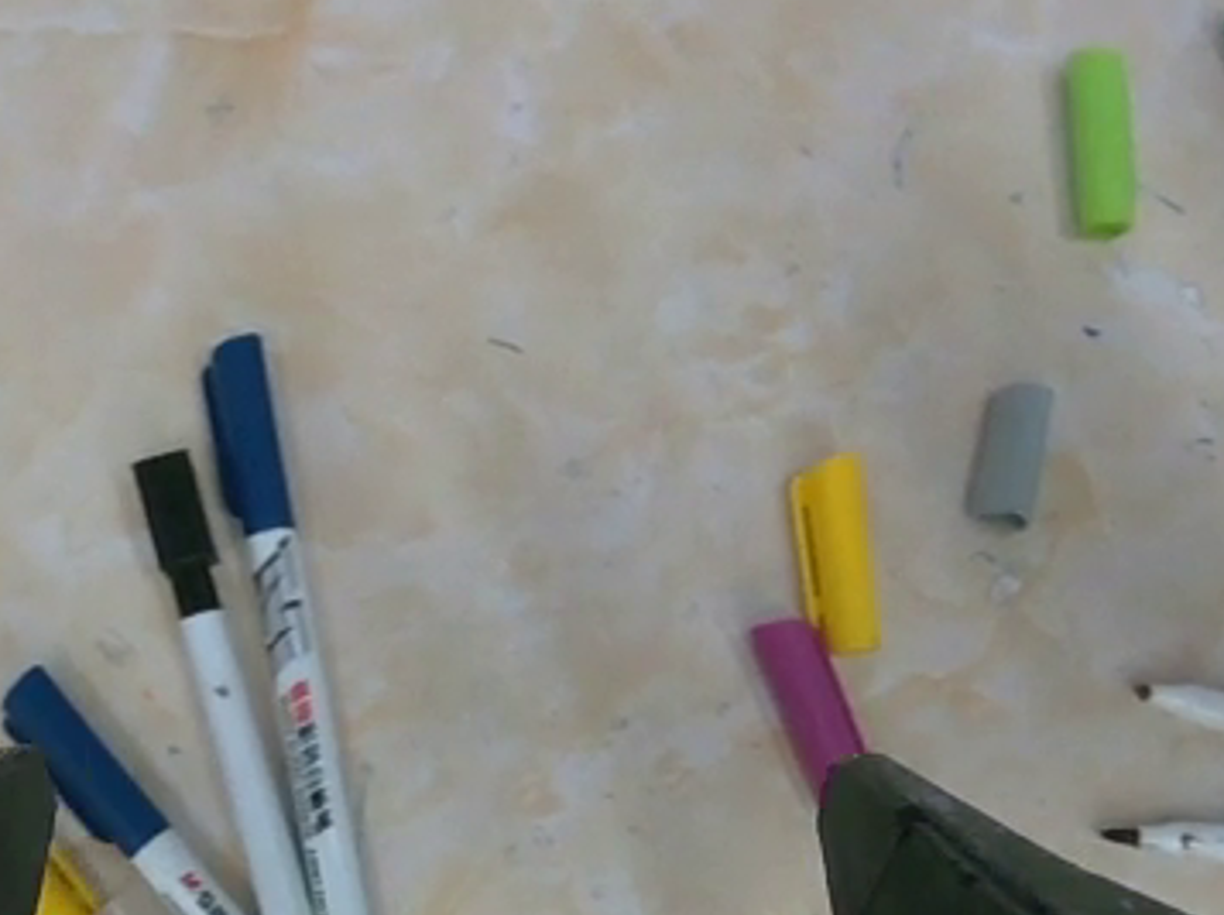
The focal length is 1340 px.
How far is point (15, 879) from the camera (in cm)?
13.8
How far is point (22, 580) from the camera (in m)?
0.277
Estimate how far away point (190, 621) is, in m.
0.268
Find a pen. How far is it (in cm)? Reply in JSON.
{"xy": [234, 385], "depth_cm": 27.6}
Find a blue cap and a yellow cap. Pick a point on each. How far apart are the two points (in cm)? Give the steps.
Blue cap: at (46, 721), depth ≈ 26.3 cm
Yellow cap: at (831, 515), depth ≈ 27.9 cm
Gap across the image ≈ 16.4 cm
Depth gap = 27.9 − 26.3 = 1.6 cm
Total distance = √(gap across the image² + depth gap²) = √(16.4² + 1.6²) = 16.5 cm
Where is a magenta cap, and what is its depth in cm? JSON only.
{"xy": [793, 652], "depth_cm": 27.3}
